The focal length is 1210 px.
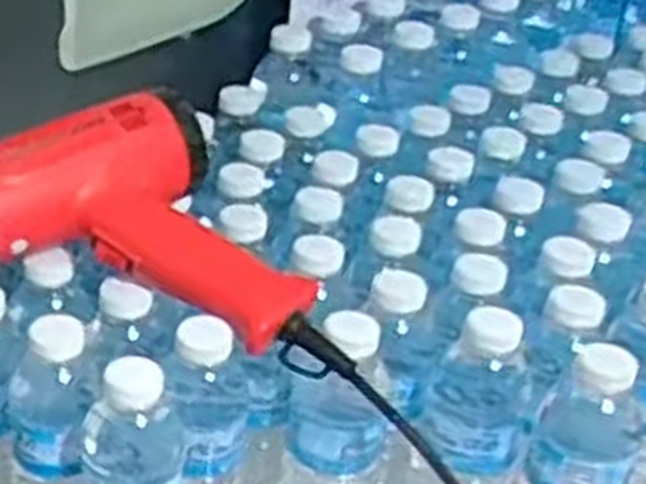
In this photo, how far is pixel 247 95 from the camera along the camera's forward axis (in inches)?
37.10

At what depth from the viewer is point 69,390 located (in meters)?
0.712

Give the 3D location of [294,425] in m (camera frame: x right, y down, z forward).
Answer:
(-0.018, 0.106, 0.706)

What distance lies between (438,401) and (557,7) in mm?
505

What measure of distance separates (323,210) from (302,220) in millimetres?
17

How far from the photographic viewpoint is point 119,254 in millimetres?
680

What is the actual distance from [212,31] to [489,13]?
24.0 centimetres

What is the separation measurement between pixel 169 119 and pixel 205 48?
24.5 centimetres

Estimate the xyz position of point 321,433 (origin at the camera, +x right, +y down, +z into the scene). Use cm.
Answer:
(-0.2, 11.0, 70.6)

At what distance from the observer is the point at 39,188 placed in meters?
0.683

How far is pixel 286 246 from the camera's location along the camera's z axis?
83.9 cm

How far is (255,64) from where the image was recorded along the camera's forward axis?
3.162 feet

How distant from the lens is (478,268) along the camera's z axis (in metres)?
0.755

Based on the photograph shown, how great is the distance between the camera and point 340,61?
970mm

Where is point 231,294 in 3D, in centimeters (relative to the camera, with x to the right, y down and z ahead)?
(-5.1, 2.9, 67.4)

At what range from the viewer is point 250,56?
962 mm
